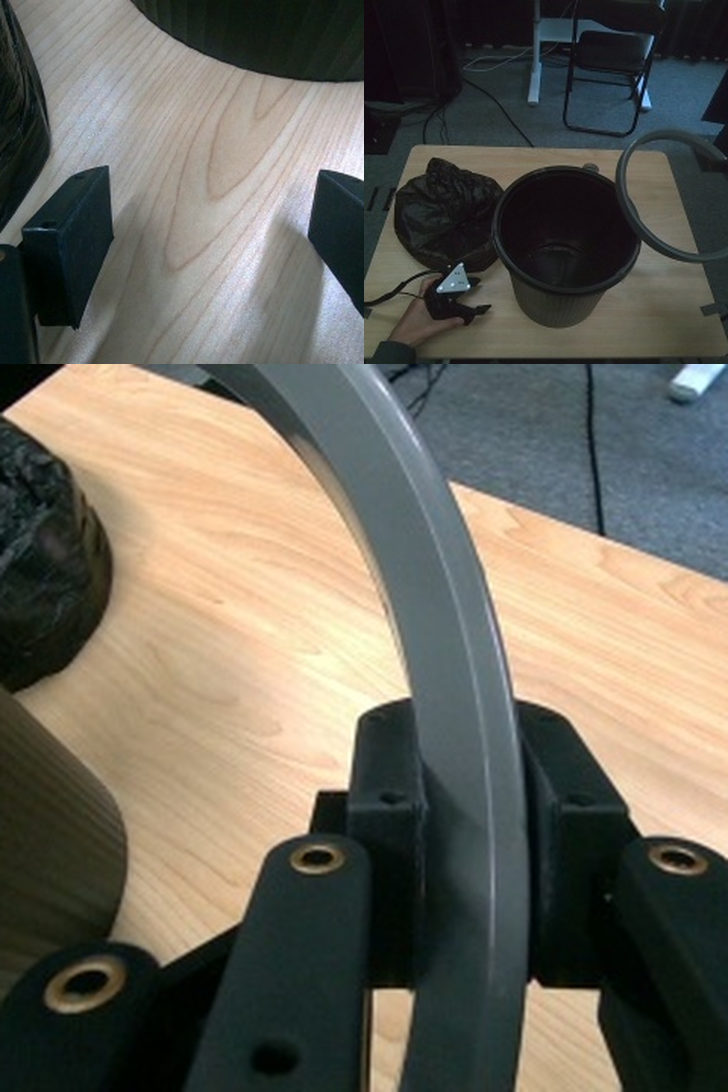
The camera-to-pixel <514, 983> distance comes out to 78 mm.
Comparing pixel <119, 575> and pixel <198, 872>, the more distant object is pixel <119, 575>.
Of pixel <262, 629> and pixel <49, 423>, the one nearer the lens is pixel <262, 629>.
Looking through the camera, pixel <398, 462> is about 84 mm away.
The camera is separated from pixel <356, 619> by 477 mm.
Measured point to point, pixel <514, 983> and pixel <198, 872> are 351 mm apart.
